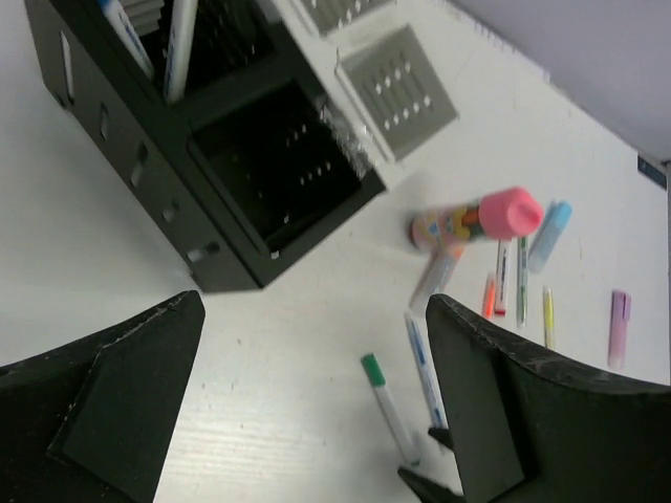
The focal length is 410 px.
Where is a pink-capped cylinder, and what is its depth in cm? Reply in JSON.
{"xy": [509, 214], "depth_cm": 33.3}
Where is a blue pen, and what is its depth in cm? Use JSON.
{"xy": [413, 330], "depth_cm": 42.5}
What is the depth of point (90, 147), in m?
0.298
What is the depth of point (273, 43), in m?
0.233
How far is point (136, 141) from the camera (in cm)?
21.6
